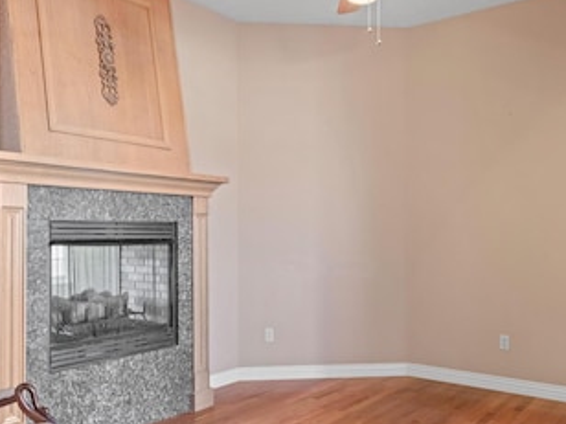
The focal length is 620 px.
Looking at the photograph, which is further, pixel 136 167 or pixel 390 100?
pixel 390 100

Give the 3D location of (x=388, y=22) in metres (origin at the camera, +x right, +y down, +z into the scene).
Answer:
(0.91, -1.64, 5.43)

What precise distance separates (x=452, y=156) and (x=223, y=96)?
6.64ft

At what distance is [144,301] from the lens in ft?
14.0

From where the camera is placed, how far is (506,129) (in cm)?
502

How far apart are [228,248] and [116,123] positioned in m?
1.64

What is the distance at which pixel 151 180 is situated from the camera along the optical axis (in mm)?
4107

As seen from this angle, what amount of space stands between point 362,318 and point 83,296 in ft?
8.45

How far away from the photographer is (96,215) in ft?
12.5

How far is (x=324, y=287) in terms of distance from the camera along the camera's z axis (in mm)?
5439

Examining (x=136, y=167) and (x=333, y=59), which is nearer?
(x=136, y=167)

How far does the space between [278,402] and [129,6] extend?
3.06 m

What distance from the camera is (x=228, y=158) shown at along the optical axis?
5323 millimetres

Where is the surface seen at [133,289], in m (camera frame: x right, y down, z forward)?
(-1.04, 0.53, 4.20)

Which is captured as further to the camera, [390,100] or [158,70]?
[390,100]

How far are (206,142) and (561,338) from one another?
317cm

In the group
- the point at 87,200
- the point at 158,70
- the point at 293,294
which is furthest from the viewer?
the point at 293,294

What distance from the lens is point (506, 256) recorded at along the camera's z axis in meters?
5.00

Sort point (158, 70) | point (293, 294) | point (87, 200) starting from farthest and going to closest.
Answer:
1. point (293, 294)
2. point (158, 70)
3. point (87, 200)

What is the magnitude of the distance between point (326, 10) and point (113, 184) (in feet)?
7.85

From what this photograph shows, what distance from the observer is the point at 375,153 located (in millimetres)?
5533

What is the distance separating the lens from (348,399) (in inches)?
185

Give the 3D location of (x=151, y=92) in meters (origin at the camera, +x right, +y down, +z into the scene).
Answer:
(-0.94, -0.85, 4.38)
